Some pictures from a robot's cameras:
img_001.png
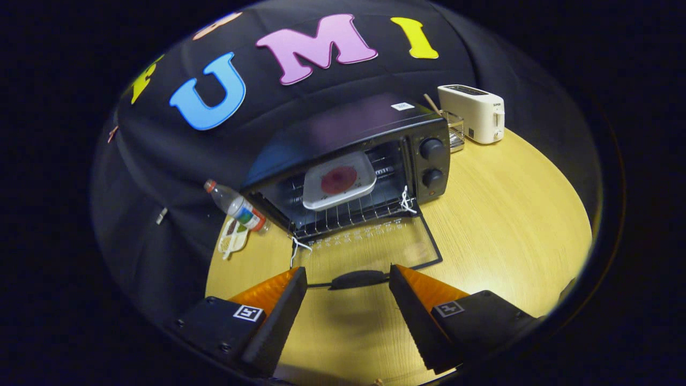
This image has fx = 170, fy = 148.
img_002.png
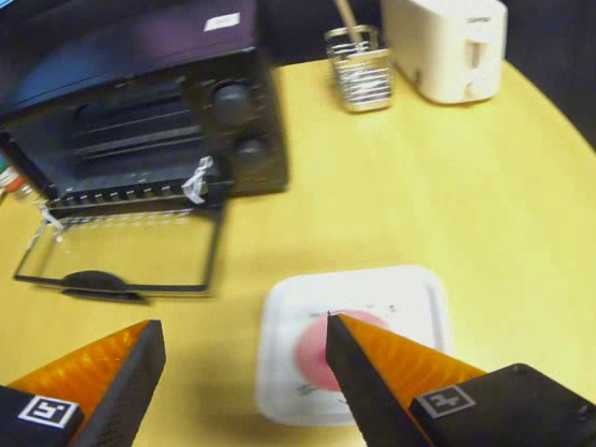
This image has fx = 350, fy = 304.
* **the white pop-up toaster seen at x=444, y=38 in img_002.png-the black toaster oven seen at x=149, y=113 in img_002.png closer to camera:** The white pop-up toaster
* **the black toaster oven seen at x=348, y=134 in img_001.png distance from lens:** 22.5 centimeters
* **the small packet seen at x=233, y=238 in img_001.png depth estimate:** 43.7 centimeters
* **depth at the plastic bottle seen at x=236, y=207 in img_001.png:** 36.1 centimeters
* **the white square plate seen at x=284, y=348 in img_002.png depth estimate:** 29.5 centimeters
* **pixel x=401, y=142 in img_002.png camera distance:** 43.6 centimeters
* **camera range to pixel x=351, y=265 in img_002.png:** 34.8 centimeters
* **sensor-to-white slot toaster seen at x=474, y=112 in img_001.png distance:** 32.0 centimeters
